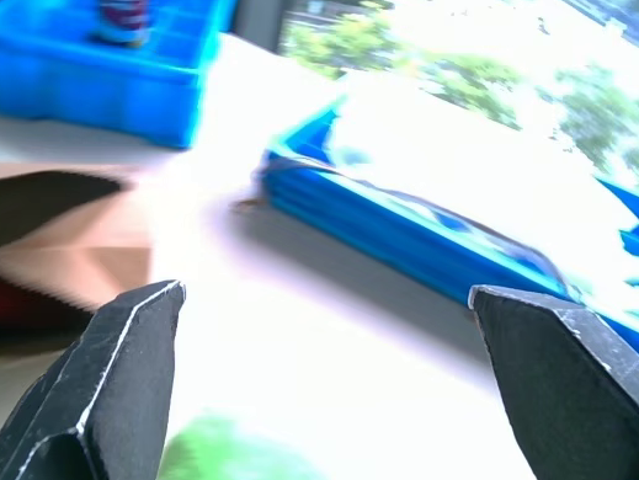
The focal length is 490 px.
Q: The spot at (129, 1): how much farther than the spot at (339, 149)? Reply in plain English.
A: My estimate is 2.4 inches.
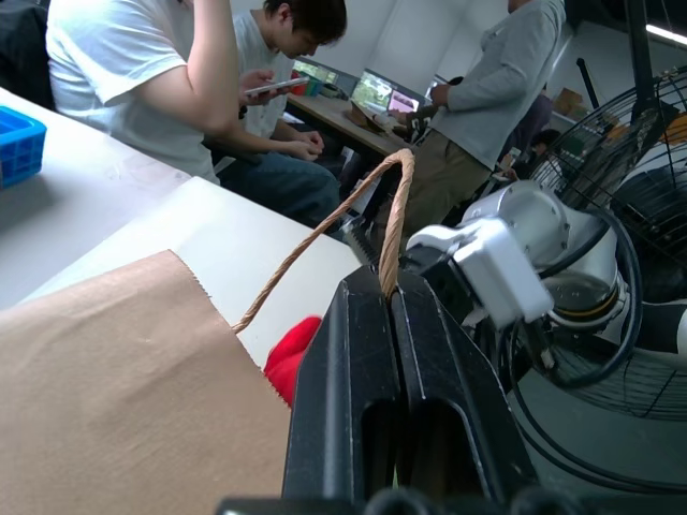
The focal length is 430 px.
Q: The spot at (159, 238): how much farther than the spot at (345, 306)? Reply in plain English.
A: My estimate is 15.6 inches.
